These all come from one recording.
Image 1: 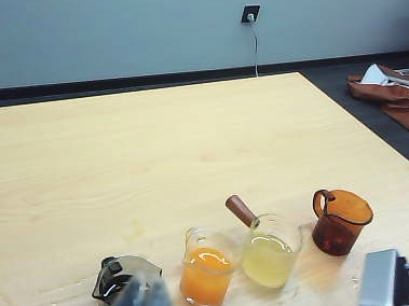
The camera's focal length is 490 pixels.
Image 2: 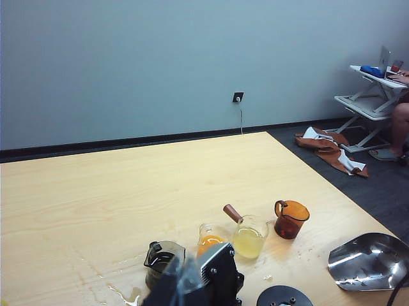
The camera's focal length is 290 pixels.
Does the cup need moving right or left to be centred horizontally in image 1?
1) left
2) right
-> 1
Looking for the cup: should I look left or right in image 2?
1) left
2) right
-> 2
